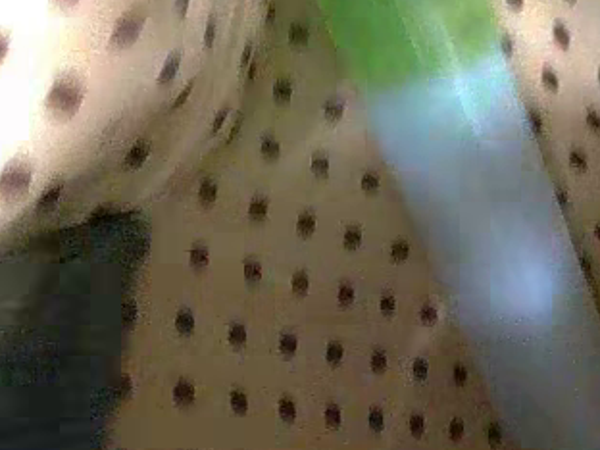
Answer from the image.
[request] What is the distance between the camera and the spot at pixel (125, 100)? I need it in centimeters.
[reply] 9.4
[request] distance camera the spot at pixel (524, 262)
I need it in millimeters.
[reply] 130
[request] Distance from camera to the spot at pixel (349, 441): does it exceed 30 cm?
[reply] No.
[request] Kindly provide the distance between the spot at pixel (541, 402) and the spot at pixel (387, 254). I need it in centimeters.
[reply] 3.9
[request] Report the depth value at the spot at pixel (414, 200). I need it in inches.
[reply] 5.3
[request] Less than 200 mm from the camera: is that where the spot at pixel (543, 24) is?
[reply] Yes.
